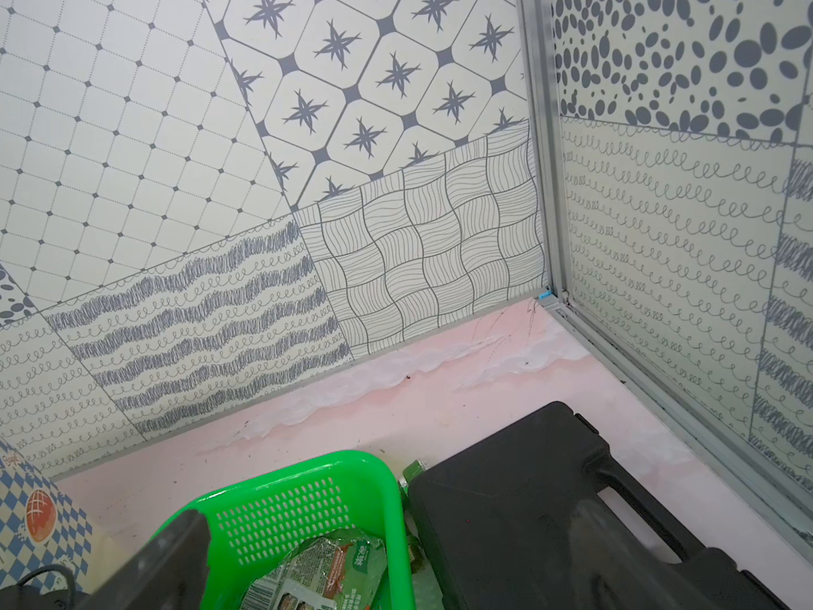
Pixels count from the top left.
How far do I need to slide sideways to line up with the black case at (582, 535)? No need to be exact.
0.04 metres right
